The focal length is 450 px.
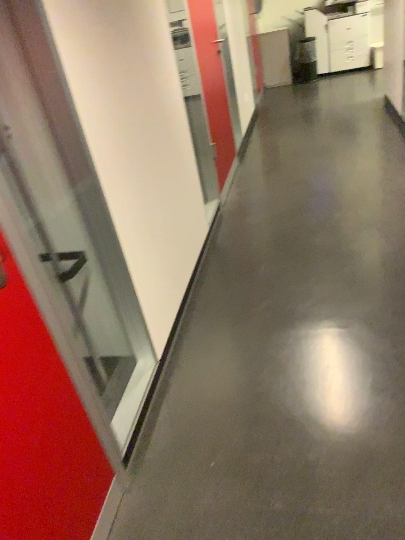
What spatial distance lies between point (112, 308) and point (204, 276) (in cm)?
93

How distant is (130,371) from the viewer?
1863mm

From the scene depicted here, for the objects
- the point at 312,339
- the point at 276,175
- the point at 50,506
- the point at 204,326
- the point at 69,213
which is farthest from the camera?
the point at 276,175

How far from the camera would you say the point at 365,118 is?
15.4 feet

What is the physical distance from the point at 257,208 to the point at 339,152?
3.93 ft

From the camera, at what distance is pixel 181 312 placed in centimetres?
236

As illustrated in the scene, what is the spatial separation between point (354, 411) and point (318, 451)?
0.22 meters

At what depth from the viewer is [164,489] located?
4.95 feet

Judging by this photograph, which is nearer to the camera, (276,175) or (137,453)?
(137,453)

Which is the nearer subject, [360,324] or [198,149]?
[360,324]

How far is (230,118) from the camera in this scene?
4.65 meters

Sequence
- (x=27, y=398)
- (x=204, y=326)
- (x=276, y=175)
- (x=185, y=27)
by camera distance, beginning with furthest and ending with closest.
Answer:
(x=276, y=175), (x=185, y=27), (x=204, y=326), (x=27, y=398)

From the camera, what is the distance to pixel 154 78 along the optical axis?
2227mm

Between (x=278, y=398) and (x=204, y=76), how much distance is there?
8.11ft

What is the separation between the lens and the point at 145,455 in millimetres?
1637

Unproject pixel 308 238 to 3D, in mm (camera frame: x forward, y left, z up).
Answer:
(2768, -658, 159)

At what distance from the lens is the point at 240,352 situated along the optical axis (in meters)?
2.02

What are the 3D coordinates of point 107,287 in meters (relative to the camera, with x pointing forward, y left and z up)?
(1.71, 0.36, -0.09)

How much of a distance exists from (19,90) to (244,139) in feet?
12.2

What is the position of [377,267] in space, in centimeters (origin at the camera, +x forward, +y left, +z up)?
(237, -93, -2)

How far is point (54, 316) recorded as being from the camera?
3.85 feet

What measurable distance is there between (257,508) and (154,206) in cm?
131
